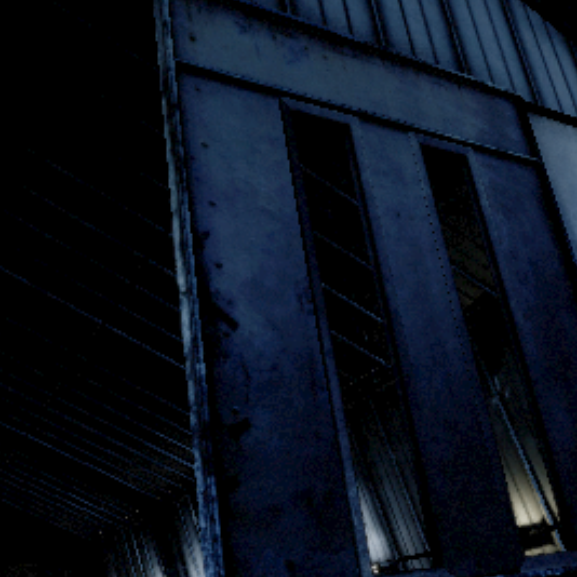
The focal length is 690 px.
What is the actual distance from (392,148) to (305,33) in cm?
146

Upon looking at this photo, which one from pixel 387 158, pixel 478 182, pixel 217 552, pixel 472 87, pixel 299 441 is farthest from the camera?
pixel 472 87

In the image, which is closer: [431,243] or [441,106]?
[431,243]

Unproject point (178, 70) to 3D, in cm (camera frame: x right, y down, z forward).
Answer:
(-95, -185, 606)

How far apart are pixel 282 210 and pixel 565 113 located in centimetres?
549

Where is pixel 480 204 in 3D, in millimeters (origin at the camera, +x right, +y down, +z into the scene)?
(2024, -862, 7383)

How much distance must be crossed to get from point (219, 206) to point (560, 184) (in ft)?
16.4

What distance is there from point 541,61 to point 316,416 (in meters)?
7.04

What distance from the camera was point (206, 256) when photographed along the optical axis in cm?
532

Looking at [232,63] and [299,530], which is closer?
[299,530]

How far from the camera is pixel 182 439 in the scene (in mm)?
27164

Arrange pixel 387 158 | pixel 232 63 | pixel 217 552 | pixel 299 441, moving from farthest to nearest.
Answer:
pixel 387 158 → pixel 232 63 → pixel 299 441 → pixel 217 552

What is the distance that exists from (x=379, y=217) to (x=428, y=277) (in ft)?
2.39

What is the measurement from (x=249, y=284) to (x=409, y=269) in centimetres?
173

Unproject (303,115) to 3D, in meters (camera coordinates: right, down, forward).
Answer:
(0.14, -1.61, 6.66)

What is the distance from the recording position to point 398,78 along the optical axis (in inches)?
301

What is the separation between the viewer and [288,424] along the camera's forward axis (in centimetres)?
500

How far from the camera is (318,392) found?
17.3ft

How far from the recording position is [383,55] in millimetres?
7711

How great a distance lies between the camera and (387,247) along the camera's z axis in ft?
20.9

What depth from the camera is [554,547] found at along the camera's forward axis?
15.6 meters

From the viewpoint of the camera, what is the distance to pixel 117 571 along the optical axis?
40.4 metres

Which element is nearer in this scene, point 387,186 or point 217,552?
point 217,552
